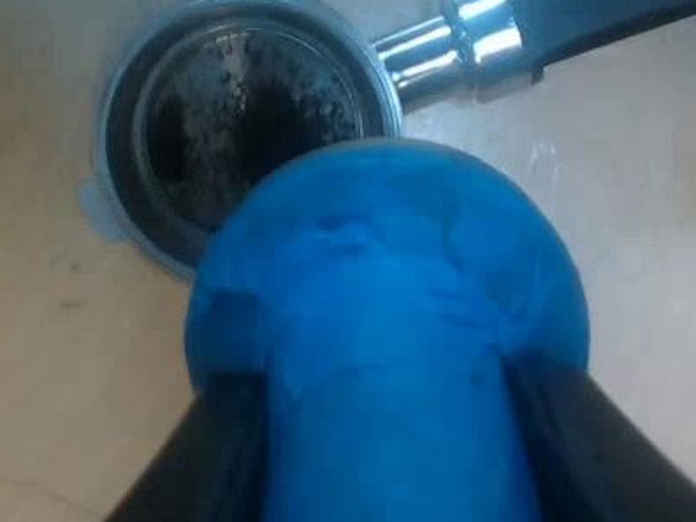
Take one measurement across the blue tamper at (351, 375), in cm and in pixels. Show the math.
Physical size ~ 4.3 cm
Endpoints: (190, 375), (584, 375)
Size in the image = 584 - 190 = 394 px
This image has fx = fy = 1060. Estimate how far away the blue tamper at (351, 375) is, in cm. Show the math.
Distance = focal length * physical size / size in the image = 1060 * 4.3 / 394 = 11.6 cm
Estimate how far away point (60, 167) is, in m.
0.239
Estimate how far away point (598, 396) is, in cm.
10.7
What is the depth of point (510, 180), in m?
0.250
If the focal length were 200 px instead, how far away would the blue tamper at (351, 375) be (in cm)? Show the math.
Distance = focal length * physical size / size in the image = 200 * 4.3 / 394 = 2.2 cm
